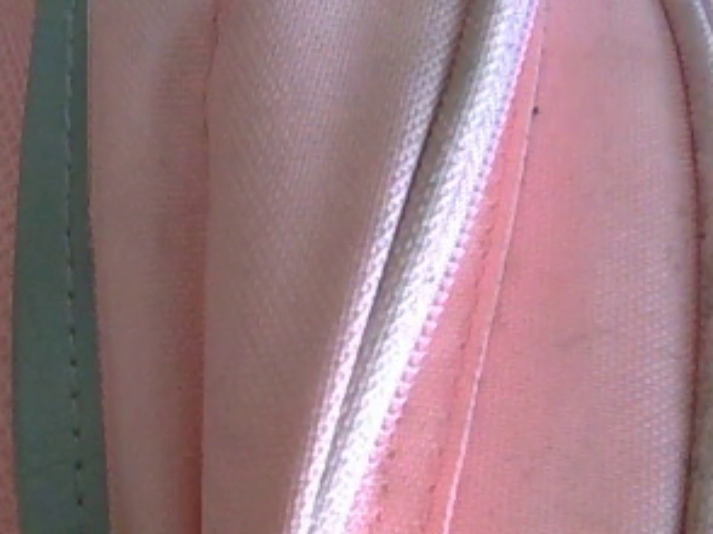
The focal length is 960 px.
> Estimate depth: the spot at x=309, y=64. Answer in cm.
9.7 centimeters
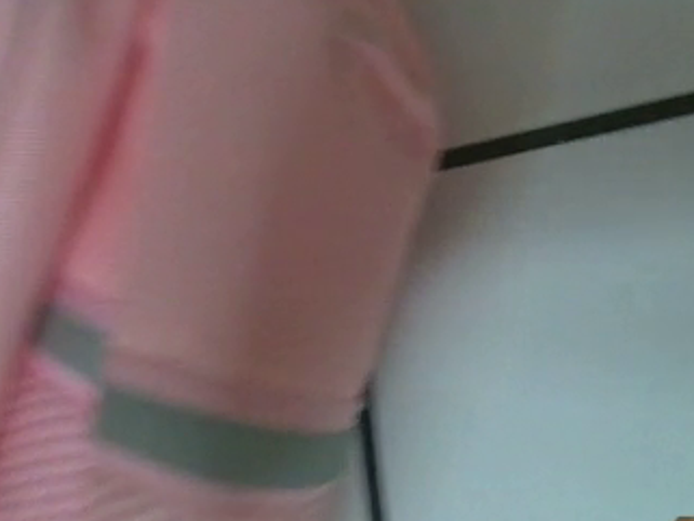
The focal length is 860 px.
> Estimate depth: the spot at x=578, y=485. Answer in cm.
14.7 centimeters
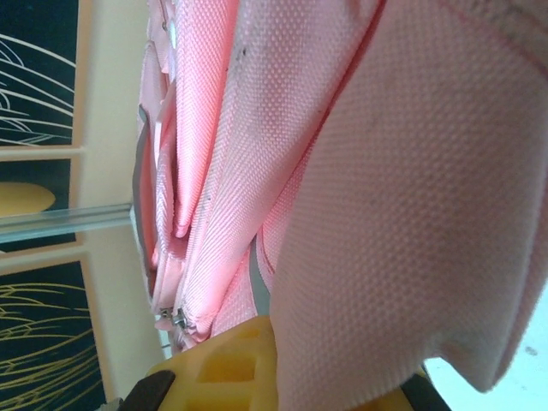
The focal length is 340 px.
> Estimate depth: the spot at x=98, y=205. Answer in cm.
76.2 centimeters
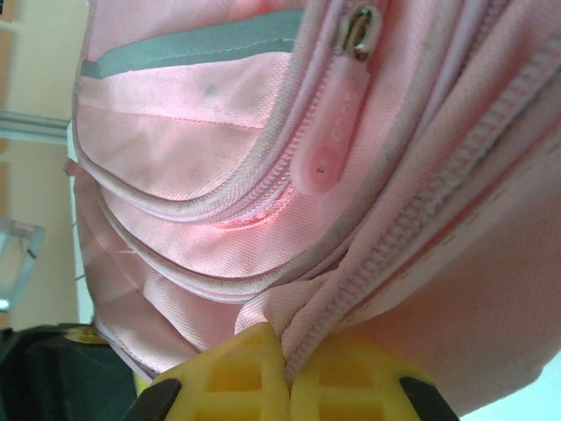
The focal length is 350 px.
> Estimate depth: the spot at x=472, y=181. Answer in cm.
6.9 centimeters
